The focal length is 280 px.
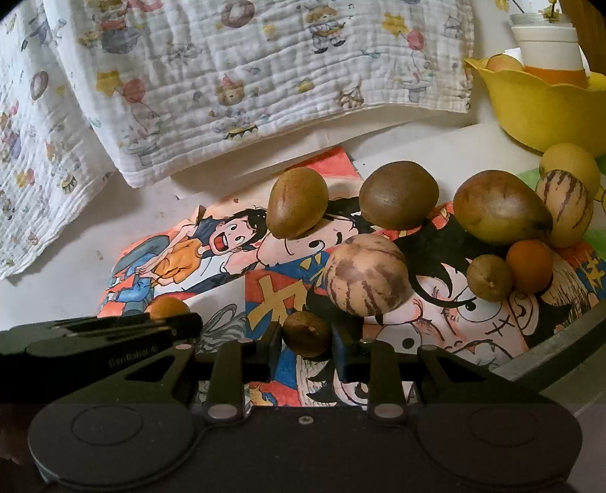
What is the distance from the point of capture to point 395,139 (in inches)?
12.74

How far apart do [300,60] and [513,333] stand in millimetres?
300

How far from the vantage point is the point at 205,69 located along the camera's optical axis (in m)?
0.23

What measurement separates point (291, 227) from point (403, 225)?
0.10 metres

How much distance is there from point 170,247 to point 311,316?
0.879 ft

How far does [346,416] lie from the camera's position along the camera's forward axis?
0.05 meters

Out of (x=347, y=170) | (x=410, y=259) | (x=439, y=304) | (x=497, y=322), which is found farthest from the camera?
(x=347, y=170)

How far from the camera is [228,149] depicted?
0.27 m

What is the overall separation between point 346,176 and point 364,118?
7.5 centimetres

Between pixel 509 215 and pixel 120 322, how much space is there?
281 millimetres

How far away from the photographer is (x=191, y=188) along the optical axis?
313 mm

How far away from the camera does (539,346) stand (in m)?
0.10

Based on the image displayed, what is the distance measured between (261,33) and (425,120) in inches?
8.82

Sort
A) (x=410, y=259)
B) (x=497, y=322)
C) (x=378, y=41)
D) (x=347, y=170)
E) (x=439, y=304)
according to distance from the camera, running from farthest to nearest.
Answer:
(x=347, y=170) > (x=378, y=41) > (x=410, y=259) > (x=439, y=304) > (x=497, y=322)

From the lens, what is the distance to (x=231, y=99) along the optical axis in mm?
254

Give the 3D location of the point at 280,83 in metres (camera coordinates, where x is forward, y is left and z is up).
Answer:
(0.252, 0.027, 0.185)

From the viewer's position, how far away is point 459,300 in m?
0.15

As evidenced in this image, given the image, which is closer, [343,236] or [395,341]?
[395,341]

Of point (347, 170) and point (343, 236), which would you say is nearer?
point (343, 236)

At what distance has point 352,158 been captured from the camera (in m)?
0.34

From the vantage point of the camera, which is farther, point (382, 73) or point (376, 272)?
point (382, 73)

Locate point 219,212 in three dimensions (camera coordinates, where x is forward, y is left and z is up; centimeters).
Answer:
(35.0, 11.2, 6.3)

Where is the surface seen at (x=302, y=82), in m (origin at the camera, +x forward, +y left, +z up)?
(0.254, 0.004, 0.187)
